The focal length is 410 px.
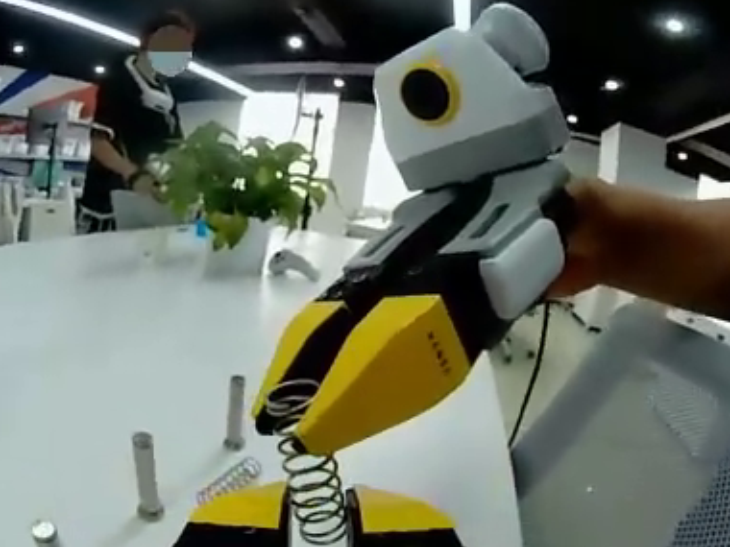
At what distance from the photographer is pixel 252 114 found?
5.176 m

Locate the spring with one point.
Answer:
[314, 484]

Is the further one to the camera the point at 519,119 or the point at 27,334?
the point at 27,334

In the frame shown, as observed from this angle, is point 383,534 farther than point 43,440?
No

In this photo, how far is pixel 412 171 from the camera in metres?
0.181

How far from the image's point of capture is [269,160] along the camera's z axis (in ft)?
2.536

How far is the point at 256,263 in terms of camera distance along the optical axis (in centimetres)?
87.2

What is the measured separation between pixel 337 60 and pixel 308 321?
16.557 feet

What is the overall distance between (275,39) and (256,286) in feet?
14.242

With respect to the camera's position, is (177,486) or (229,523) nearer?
(229,523)

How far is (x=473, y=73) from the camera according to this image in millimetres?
142

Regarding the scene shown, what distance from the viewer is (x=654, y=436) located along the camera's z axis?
0.692ft

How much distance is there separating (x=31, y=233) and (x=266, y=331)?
112.76 inches

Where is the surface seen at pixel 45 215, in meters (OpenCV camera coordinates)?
(-2.409, -0.489, 2.387)

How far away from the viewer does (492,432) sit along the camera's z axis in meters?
0.353

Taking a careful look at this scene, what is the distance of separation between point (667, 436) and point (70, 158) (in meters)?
4.906

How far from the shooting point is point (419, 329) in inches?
3.81

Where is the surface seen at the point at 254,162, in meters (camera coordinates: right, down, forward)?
(-0.215, -0.223, 0.766)

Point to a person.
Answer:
(135, 110)
